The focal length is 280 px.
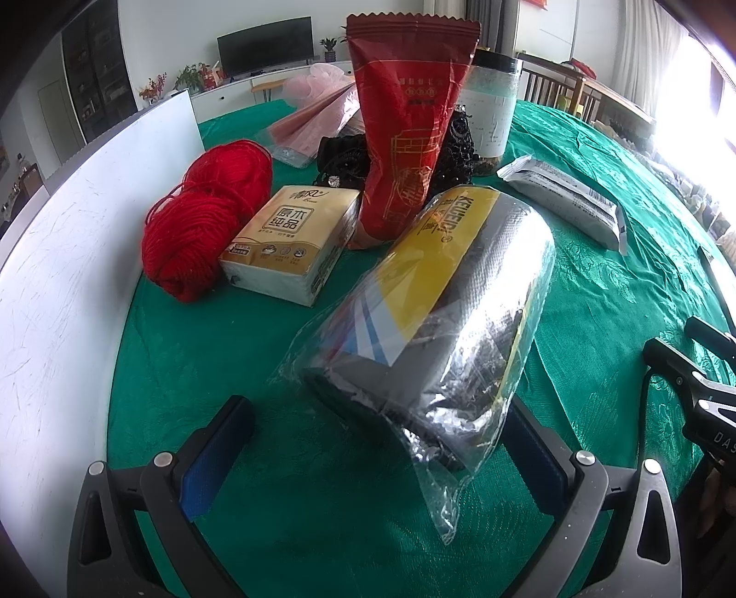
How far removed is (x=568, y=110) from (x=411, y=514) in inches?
94.41

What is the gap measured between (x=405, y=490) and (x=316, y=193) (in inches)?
6.71

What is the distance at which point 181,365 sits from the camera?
130 mm

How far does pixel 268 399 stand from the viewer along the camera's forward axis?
0.121 meters

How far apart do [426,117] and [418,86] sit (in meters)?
0.013

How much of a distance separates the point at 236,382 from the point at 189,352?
39 mm

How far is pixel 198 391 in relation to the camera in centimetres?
12.2

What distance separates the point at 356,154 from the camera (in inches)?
6.61

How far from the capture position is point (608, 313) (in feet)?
0.478

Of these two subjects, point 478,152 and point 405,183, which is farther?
point 478,152

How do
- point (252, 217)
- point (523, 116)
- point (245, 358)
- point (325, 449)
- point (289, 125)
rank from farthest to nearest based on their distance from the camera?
point (523, 116), point (289, 125), point (252, 217), point (245, 358), point (325, 449)

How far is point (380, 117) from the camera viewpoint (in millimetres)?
87

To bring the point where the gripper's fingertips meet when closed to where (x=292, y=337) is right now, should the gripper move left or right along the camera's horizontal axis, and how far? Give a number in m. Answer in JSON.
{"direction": "left", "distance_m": 0.040}

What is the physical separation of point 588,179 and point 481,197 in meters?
0.255

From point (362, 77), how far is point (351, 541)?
0.560ft

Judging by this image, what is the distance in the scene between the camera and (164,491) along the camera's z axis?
0.048 m

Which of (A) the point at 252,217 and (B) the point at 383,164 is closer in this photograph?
(B) the point at 383,164

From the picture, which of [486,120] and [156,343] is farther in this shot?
[486,120]

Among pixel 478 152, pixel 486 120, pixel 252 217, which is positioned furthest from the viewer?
pixel 478 152

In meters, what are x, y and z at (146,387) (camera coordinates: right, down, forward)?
(-0.129, 0.041, 0.121)

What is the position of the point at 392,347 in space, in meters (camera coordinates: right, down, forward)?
(0.005, 0.008, 0.072)

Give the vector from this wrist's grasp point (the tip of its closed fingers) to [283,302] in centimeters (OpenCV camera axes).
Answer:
(-4.9, -4.2, 2.1)

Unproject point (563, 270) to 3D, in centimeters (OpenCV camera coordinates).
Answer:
(13.4, -3.2, 16.6)

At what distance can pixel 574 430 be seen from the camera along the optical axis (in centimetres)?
10.6

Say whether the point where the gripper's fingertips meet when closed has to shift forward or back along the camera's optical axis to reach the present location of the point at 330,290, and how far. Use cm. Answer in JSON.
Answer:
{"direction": "forward", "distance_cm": 2.6}

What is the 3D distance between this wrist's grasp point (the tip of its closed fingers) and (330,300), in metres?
0.054

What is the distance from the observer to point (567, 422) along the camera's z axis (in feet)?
0.359
